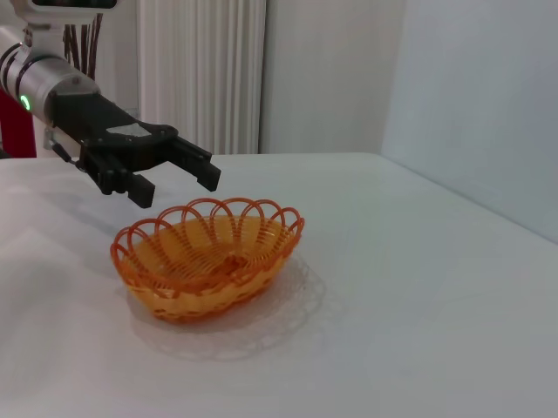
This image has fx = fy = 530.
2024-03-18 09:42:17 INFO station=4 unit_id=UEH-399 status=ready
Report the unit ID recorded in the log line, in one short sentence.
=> The unit ID is UEH-399.
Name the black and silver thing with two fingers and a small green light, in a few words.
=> A robot arm's gripper
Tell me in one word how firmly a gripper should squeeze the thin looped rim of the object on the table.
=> Gently
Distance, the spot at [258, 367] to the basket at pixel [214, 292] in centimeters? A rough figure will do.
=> The straight-line distance between the spot at [258, 367] and the basket at pixel [214, 292] is 6 cm.
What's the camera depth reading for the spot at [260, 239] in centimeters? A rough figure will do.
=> The camera depth at the spot at [260, 239] is 45 cm.
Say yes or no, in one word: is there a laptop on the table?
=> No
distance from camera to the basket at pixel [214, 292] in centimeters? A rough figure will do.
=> The estimated depth of the basket at pixel [214, 292] from the camera is 35 cm.
